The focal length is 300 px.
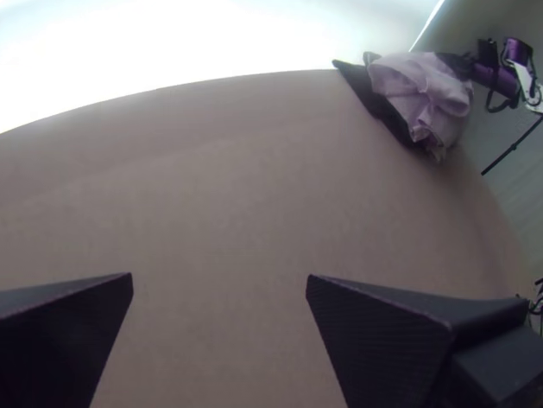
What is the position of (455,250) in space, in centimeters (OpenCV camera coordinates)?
(33.1, 7.8, 45.2)

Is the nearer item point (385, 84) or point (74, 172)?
point (74, 172)

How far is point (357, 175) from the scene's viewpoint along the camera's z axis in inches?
17.15

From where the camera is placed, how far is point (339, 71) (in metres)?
0.60

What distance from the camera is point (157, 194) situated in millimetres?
303

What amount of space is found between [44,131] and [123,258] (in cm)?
20.2

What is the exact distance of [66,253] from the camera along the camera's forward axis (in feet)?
0.77

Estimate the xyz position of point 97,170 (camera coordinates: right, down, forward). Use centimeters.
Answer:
(-19.2, -3.8, 28.8)

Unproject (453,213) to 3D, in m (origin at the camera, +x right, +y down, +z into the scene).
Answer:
(0.358, 0.016, 0.502)

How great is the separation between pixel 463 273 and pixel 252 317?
389 millimetres

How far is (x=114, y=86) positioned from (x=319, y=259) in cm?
44.2

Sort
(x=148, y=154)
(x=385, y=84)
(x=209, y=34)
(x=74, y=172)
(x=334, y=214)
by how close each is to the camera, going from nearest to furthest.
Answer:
(x=74, y=172) < (x=148, y=154) < (x=334, y=214) < (x=209, y=34) < (x=385, y=84)

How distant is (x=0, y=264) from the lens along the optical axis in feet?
0.64

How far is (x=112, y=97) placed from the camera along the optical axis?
0.35 metres

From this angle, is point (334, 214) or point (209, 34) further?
point (209, 34)

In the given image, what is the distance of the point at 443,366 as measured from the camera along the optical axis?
4.5cm

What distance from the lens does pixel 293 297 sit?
30.1cm

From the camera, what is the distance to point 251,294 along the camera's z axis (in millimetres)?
286

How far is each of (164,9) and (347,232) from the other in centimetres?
44.0

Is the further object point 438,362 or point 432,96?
point 432,96

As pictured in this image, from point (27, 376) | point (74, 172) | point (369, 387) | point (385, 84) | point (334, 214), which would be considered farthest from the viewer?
point (385, 84)

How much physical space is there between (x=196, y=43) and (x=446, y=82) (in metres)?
0.52

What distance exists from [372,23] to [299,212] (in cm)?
69.2
